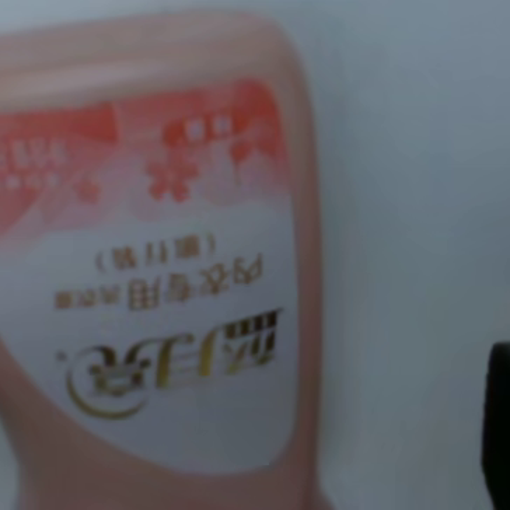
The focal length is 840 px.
[INFO] the bottle fingertip range (mm): 35
